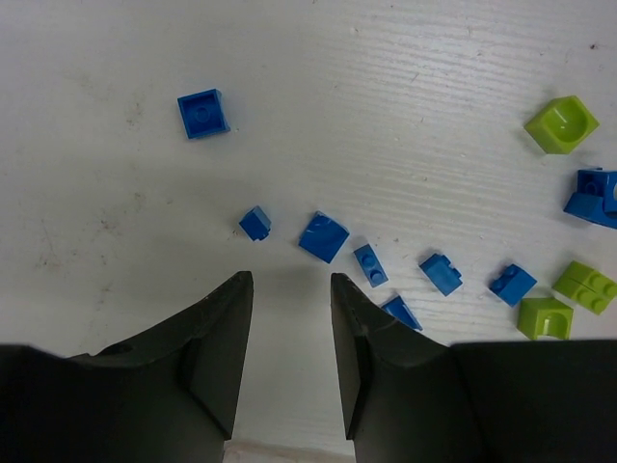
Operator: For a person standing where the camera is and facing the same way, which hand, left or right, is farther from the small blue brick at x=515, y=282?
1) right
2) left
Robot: 2
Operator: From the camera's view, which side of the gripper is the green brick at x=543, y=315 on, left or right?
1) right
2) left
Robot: 1
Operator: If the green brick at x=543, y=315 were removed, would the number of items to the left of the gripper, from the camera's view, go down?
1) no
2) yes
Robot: 1
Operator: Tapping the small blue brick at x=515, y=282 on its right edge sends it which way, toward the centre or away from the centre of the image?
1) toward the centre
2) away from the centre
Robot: 1
